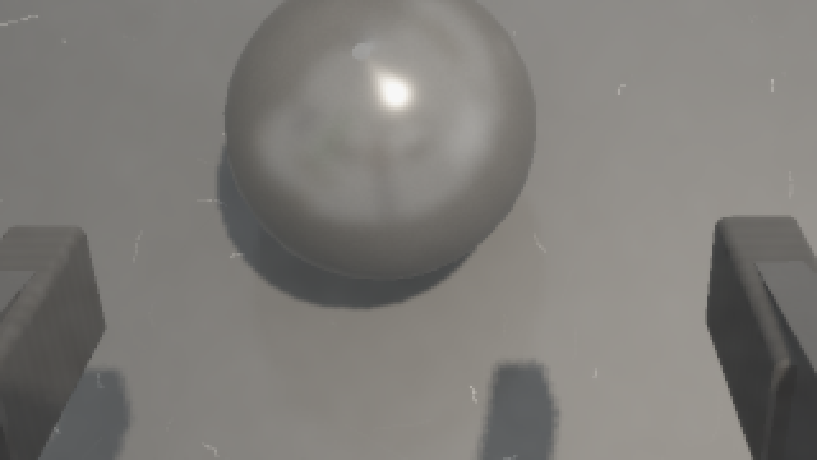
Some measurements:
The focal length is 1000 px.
**Relative to the gripper, how far over to the left or right is the ball in cm?**
Compared with the fingertips, the ball sits off to the side by 0.7 centimeters to the left.

**Please report the distance between the lens and the ball. I need it in cm.**
Seen from the camera, the ball lies at a depth of 18.3 centimeters.

